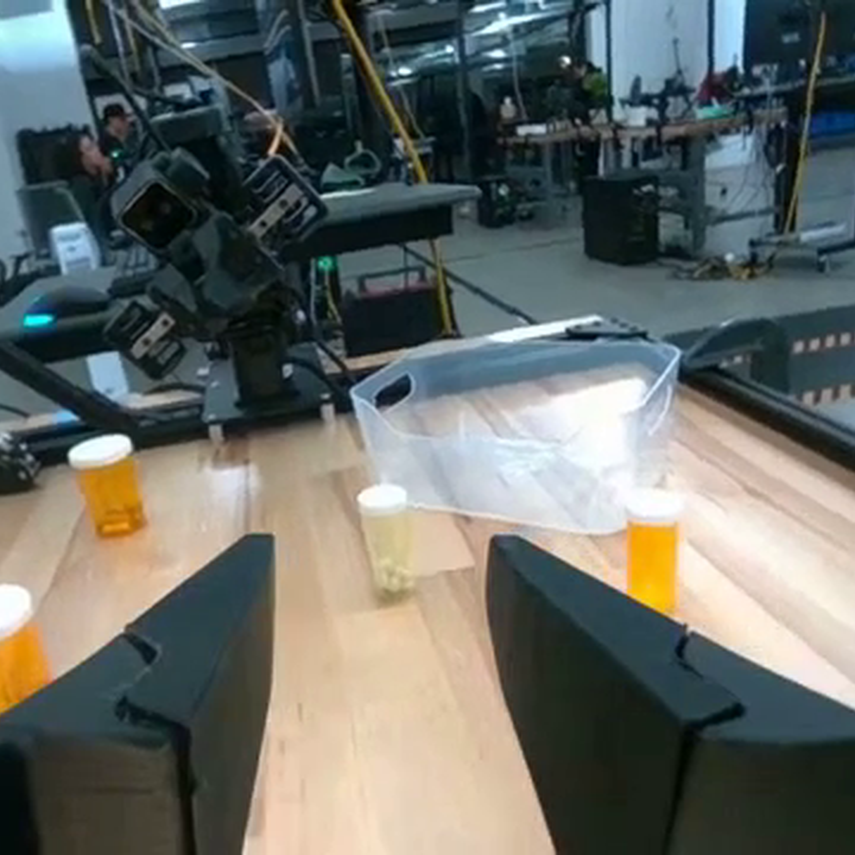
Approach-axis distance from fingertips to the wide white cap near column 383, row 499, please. Something like 284 millimeters.
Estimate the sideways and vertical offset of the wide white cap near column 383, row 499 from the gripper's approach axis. Move the gripper 23 millimeters to the right and 127 millimeters down.
